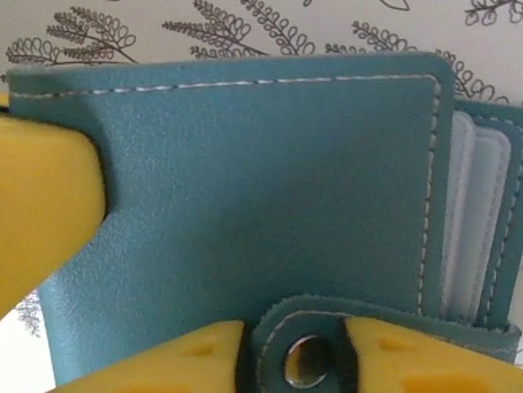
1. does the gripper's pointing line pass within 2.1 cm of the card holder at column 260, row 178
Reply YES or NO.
NO
